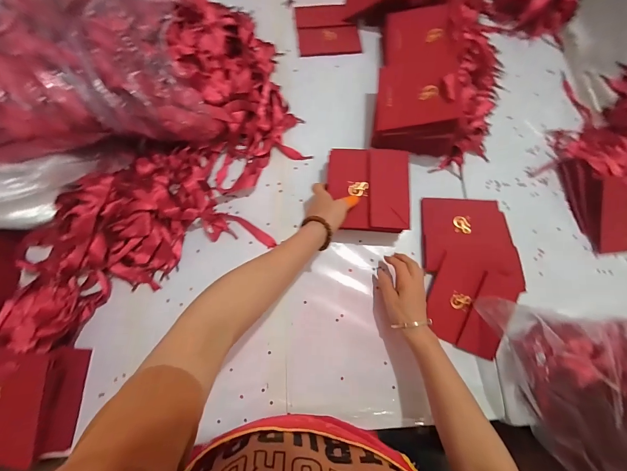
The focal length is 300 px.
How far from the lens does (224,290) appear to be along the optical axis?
0.313m

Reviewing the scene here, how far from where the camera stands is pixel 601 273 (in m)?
0.548

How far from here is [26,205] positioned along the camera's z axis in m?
0.478

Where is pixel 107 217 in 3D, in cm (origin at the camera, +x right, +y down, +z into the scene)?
(-33.8, -3.0, 48.5)

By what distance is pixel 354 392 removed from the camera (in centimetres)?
48.0

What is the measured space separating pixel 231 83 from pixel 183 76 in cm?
8.1

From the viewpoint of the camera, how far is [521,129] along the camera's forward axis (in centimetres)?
60.4

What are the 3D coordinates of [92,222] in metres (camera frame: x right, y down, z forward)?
(-0.355, -0.022, 0.476)

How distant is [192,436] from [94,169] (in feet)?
1.605

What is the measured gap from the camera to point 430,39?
55.8 cm

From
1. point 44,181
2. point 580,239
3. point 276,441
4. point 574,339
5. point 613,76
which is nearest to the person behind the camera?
point 276,441

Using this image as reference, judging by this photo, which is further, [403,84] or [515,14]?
[515,14]

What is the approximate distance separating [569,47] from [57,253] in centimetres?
114.7

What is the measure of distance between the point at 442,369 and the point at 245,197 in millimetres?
424

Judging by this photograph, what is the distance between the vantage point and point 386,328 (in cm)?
50.5

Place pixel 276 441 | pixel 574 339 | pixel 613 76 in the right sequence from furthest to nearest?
1. pixel 613 76
2. pixel 574 339
3. pixel 276 441

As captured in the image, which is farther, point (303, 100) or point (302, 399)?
point (303, 100)

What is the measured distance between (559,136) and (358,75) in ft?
1.421

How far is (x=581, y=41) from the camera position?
68.1 cm

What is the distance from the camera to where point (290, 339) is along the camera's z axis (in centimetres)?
49.9

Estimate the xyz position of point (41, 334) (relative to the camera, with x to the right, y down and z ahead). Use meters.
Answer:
(-0.381, 0.139, 0.418)

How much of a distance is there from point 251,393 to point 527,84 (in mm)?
801

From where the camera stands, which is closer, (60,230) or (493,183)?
(60,230)
